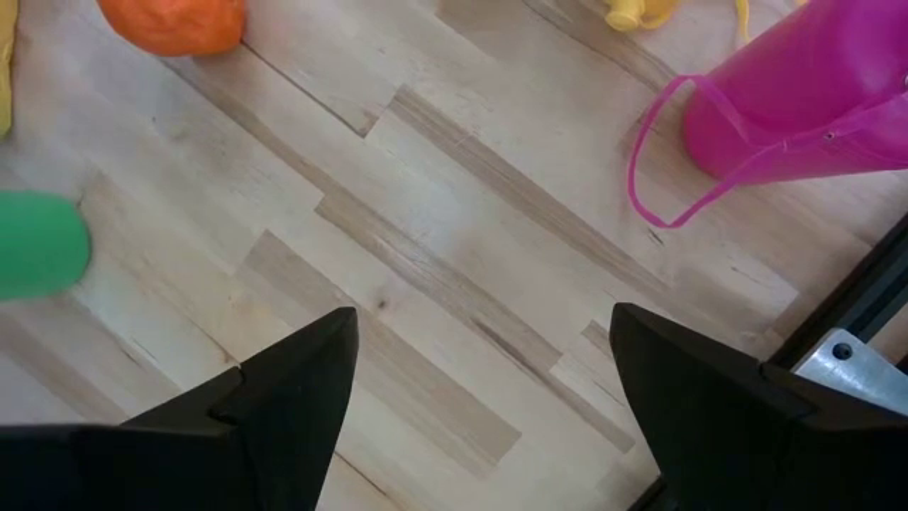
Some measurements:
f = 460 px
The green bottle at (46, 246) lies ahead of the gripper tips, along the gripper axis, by 0.180 metres.
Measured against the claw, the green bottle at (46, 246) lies left.
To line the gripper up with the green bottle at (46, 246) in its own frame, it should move 0.272 metres left and 0.044 metres down.
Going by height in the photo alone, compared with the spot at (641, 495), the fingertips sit higher.
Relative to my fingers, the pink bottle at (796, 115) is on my right.
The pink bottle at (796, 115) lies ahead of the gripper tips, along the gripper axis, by 0.075 metres.
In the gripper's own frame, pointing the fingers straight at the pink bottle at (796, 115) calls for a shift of 0.112 metres right and 0.044 metres up.
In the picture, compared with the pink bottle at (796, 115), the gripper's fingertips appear lower.
